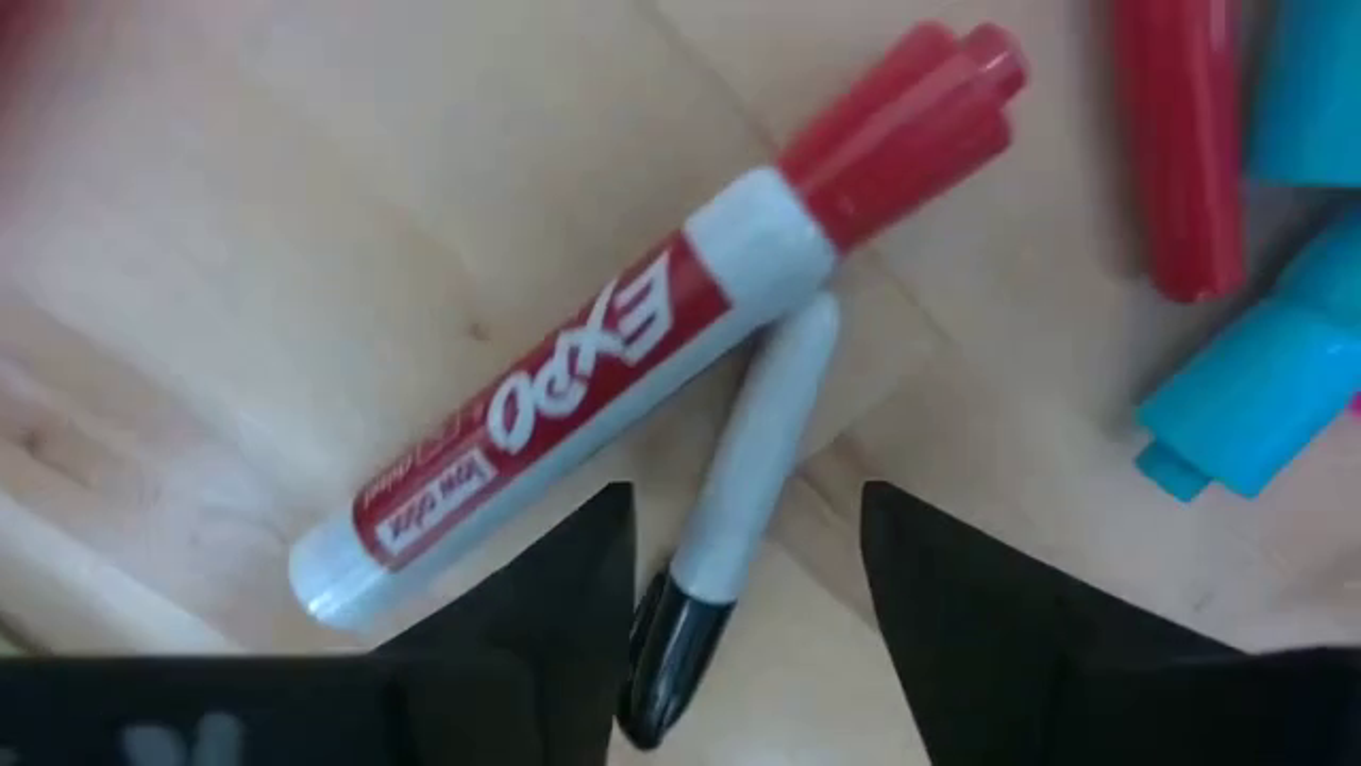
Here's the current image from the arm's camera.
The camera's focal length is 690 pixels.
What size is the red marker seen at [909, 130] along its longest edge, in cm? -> ~12.0 centimeters
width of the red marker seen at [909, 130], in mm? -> ~16 millimeters
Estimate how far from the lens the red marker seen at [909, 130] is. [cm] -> ~7.8 centimeters
